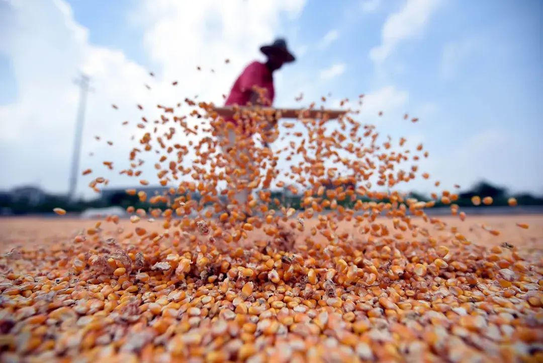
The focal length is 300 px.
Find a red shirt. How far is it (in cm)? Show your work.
Location: (248, 84)
Edges: (225, 120), (269, 69)
Size in pixels = √((269 - 225)² + (120 - 69)²) = 67 px
True size ≈ 62.5 cm
Distance = focal length × true size / size in pixels = 300 × 62.5 / 67 = 279.9 cm
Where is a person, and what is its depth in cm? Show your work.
Location: (248, 96)
Edges: (235, 198), (275, 40)
Size in pixels = √((275 - 235)² + (198 - 40)²) = 163 px
True size ≈ 148.9 cm
Distance = focal length × true size / size in pixels = 300 × 148.9 / 163 = 274.0 cm
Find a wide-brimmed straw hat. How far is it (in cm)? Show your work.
Location: (278, 50)
Edges: (263, 46), (295, 58)
Size in pixels = √((295 - 263)² + (58 - 46)²) = 34 px
True size ≈ 34.0 cm
Distance = focal length × true size / size in pixels = 300 × 34.0 / 34 = 300.0 cm
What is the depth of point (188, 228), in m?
1.78
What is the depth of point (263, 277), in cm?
158.3
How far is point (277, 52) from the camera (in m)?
2.91
